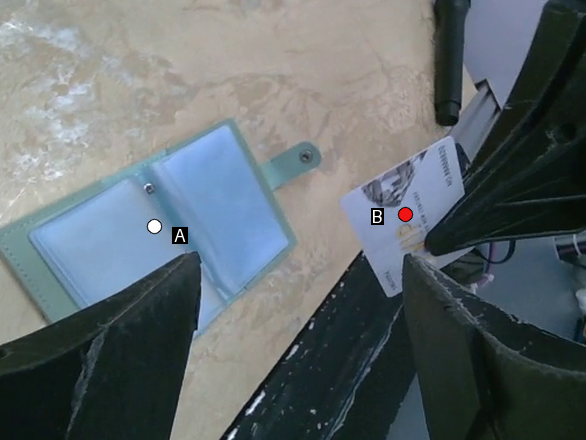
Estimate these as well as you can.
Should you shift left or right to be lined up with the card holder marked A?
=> left
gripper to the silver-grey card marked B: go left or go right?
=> right
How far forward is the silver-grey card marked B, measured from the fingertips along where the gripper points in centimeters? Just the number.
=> 4.4
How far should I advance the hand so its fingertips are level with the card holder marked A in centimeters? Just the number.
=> 7.6
